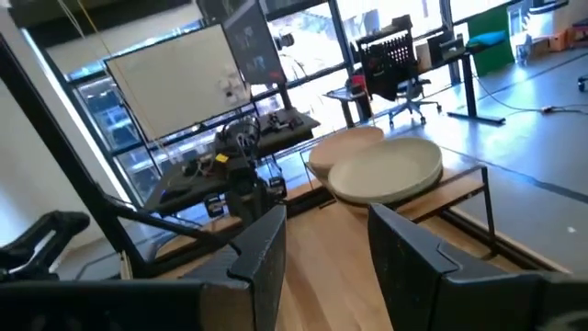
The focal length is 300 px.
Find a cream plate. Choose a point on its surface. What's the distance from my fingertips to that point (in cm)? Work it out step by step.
Where the fingertips would meet: at (327, 216), depth ≈ 10.9 cm
Cream plate: at (392, 170), depth ≈ 53.9 cm
Ahead = object depth - fingertip depth = 53.9 - 10.9 = 43.0 cm
Right of the fingertips ≈ 15.9 cm
Down from the fingertips ≈ -1.0 cm
Straight-line distance = sqrt(ahead^2 + right^2 + down^2) = sqrt(43.0^2 + 15.9^2 + (-1.0)^2) = 45.9 cm
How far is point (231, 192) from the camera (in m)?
0.641
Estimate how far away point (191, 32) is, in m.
2.585
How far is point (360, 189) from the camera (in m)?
0.515
